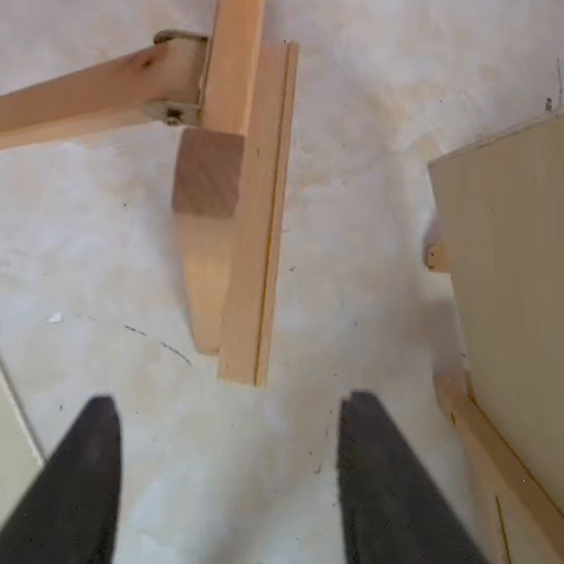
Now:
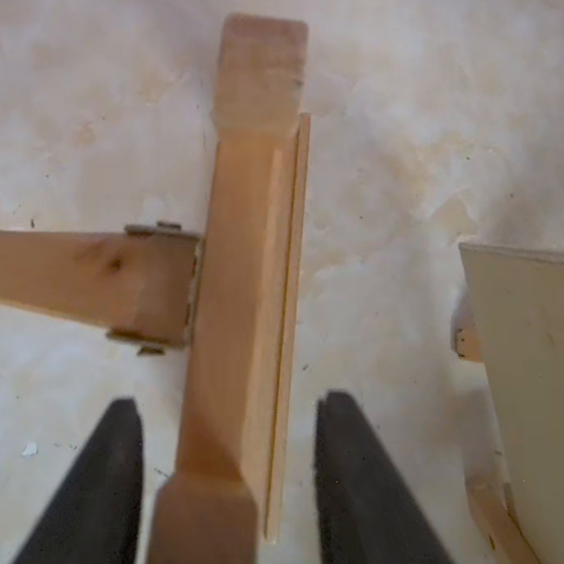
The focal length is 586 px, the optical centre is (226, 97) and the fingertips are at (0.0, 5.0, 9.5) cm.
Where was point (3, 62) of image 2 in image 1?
out of view
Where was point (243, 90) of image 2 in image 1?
out of view
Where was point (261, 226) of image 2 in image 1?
[252, 30]
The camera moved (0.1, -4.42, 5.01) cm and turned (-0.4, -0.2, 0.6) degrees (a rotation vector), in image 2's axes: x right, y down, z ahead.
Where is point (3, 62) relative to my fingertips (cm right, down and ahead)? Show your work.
Same point in image 1: out of view, so can't triangulate
Depth ≈ 32.2 cm
Right of the camera = (x - centre x) · depth / focal length = (3 - 226) · 32.2 / 586 = -12.3 cm
Down from the camera = (y - centre y) · depth / focal length = (62 - 97) · 32.2 / 586 = -1.9 cm
Offset = (right, down, depth) - fingertips = (-12.3, -1.9, 32.2) - (0.0, 5.0, 9.5) = (-12.3, -6.9, 22.7) cm
Would the fingertips close on that exact spot? no
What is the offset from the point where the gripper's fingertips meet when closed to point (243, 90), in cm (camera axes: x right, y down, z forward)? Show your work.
Same point in image 1: out of view, so can't triangulate
Depth ≈ 9.5 cm
Right of the camera = (x - centre x) · depth / focal length = (243 - 226) · 9.5 / 586 = 0.3 cm
Down from the camera = (y - centre y) · depth / focal length = (90 - 97) · 9.5 / 586 = -0.1 cm
Offset = (right, down, depth) - fingertips = (0.3, -0.1, 9.5) - (0.0, 5.0, 9.5) = (0.3, -5.1, 0.0) cm
Would the fingertips close on that exact spot? no
